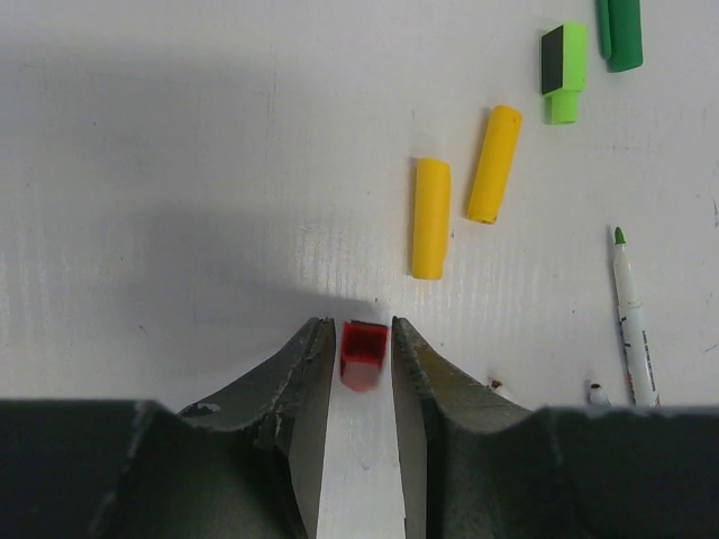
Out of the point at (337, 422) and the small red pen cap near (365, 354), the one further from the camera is the point at (337, 422).
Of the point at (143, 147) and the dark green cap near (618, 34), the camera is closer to the point at (143, 147).
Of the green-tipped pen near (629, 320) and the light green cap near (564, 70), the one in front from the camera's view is the light green cap.
